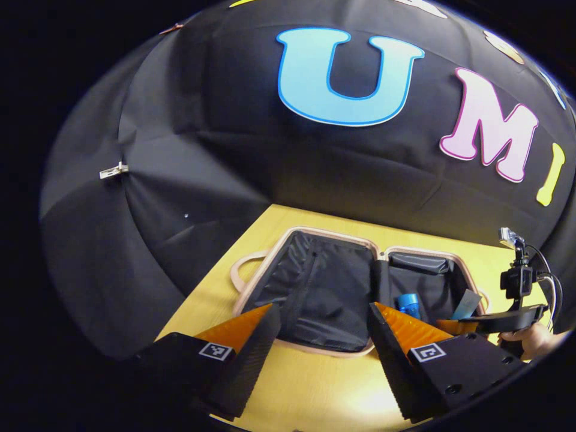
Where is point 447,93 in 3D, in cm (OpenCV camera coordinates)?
(32.3, -32.3, 22.9)

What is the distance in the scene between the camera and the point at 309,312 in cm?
31.5

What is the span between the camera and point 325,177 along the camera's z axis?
516 mm

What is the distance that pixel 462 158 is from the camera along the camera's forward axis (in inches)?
12.24

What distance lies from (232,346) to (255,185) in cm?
59.1

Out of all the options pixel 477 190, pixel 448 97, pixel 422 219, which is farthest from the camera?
pixel 422 219

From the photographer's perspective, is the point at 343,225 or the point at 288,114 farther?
the point at 343,225

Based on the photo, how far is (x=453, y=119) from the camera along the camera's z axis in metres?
0.263

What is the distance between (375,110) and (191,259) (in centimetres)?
72.7

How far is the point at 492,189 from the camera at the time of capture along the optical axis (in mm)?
318

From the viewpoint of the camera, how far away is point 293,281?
37.6 cm

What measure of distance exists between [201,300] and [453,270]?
2.049 ft

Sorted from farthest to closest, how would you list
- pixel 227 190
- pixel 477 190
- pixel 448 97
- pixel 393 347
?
pixel 227 190
pixel 477 190
pixel 448 97
pixel 393 347

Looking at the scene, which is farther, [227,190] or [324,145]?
[227,190]

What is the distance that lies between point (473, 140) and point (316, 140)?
0.400 m

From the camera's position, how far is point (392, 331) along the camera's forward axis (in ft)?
0.278

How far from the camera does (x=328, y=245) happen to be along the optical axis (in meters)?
0.456

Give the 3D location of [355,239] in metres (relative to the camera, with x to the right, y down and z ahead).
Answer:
(0.164, 0.065, 0.454)

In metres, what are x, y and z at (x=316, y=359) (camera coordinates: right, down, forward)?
(0.030, 0.279, 0.246)

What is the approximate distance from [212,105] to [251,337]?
1.840 ft

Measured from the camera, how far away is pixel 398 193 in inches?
18.35

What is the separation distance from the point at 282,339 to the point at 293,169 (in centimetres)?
46.2

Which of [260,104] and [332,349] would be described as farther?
[260,104]
